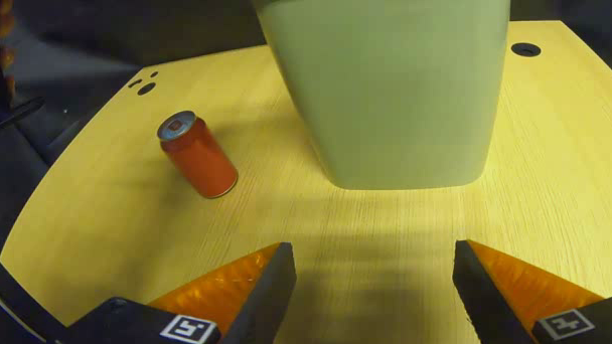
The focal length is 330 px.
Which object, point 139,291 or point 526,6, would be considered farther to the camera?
point 526,6

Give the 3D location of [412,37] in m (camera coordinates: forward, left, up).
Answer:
(0.189, -0.069, 0.100)

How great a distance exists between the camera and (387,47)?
0.660ft

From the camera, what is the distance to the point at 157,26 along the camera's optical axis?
65.8 cm

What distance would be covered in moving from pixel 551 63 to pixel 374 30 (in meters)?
0.398

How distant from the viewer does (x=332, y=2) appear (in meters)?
0.182

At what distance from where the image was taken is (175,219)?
0.410 metres

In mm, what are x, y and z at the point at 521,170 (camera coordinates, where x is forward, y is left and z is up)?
(295, -229, -8)

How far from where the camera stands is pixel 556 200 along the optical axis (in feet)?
0.846

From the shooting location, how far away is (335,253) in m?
0.314

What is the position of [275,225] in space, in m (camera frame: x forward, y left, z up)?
(0.359, 0.035, -0.069)

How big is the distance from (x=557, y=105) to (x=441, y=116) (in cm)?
24.3

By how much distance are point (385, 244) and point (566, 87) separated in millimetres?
365

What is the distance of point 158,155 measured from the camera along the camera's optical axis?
1.724 ft

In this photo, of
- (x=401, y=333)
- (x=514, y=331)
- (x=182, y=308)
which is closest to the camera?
(x=514, y=331)

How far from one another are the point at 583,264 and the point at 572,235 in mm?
36

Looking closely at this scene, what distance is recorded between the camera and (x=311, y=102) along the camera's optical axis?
0.266m

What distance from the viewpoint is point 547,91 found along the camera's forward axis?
35.1 centimetres

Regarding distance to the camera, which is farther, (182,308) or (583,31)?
(583,31)

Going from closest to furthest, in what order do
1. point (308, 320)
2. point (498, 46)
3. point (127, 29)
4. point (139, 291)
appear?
point (498, 46) → point (308, 320) → point (139, 291) → point (127, 29)

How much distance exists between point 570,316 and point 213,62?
31.47 inches

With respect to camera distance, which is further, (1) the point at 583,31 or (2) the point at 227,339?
(1) the point at 583,31

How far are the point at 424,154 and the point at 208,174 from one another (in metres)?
0.247
